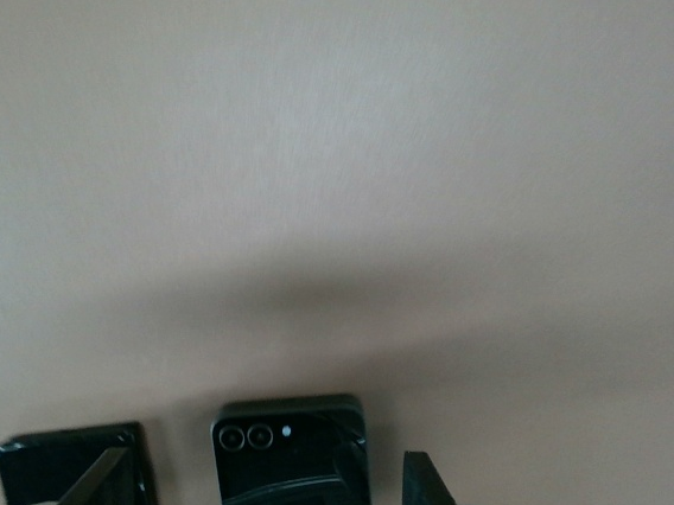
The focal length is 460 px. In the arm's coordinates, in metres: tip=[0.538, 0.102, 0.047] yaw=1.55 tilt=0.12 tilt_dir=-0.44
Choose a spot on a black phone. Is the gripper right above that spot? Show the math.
Black phone: pixel (290, 454)
Going straight down, the gripper lands at: (281, 396)
Gap right in the picture ≈ 0.005 m
Gap up in the picture ≈ -0.025 m
Picture right, in the arm's axes = (cos(yaw), sin(yaw)) = (cos(1.55), sin(1.55)) = (0.021, 1.000)
Picture up, in the arm's axes = (-sin(yaw), cos(yaw)) = (-1.000, 0.021)
Move = gap right × picture right + gap up × picture up = 0.005 × (0.021, 1.000) + (-0.025) × (-1.000, 0.021) = (0.025, 0.004) m
New position = tip + move = (0.538, 0.102) + (0.025, 0.004) = (0.563, 0.106) m
Length of the move = √(0.025² + 0.004²) = 0.025 m
Lined up (within 0.02 m)? 0.025 ≥ 0.02, so no
